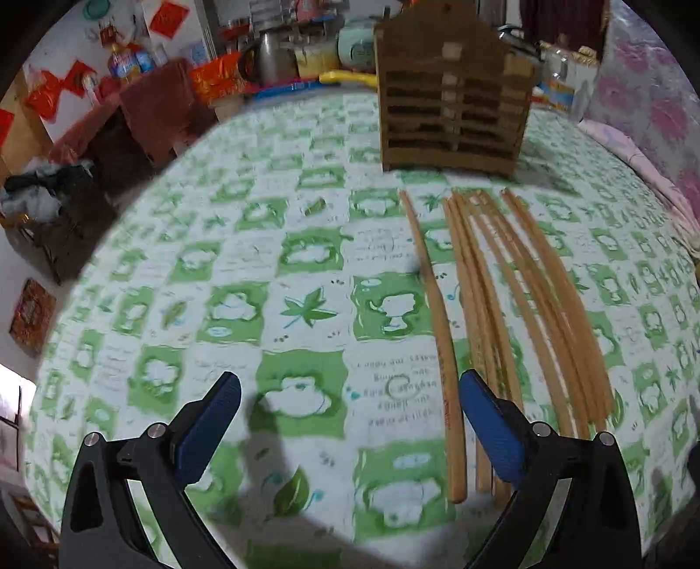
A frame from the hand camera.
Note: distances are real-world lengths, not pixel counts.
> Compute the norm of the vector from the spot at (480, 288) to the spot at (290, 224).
139 millimetres
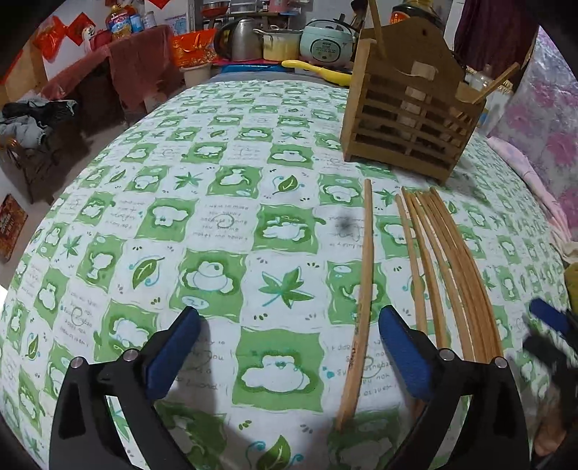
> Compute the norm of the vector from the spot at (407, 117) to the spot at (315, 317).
206 millimetres
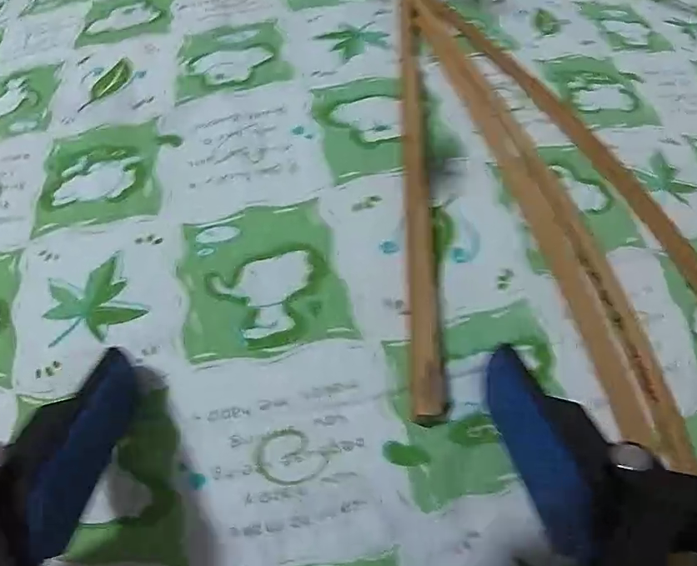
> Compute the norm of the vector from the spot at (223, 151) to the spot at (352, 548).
118 millimetres
